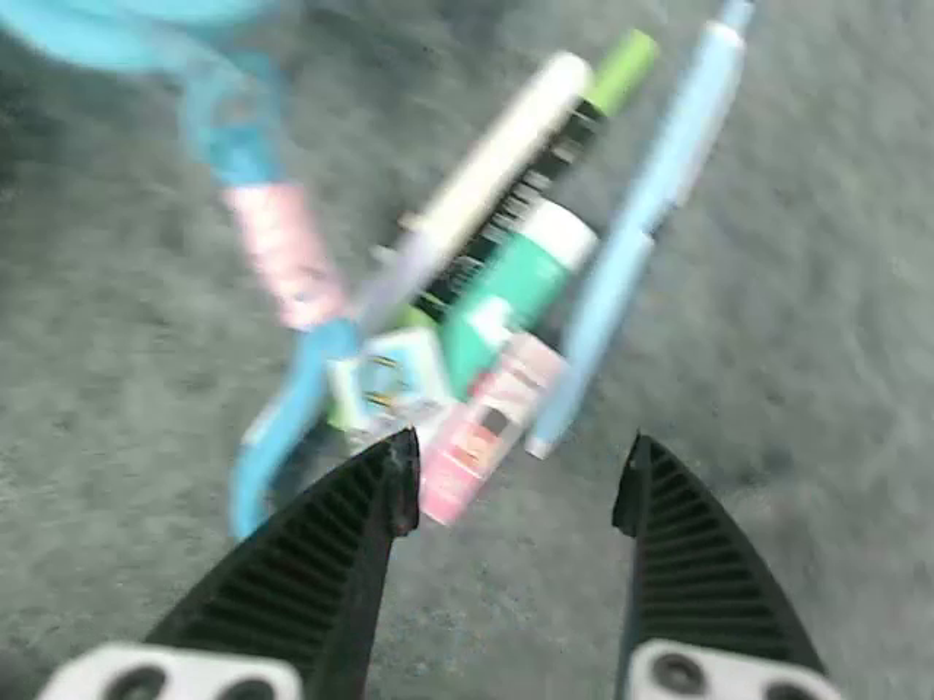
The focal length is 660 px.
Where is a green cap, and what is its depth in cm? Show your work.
Pixel: (623, 69)
Endpoints: (593, 106), (650, 38)
Size in the image = √((650 − 593)² + (106 − 38)²) = 89 px
True size ≈ 2.6 cm
Depth = focal length × true size / size in the image = 660 × 2.6 / 89 = 19.3 cm
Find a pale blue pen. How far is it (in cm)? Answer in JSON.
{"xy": [695, 117], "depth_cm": 19.4}
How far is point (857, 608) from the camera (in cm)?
22.9
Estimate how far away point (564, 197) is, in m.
0.196
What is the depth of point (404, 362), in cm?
18.0
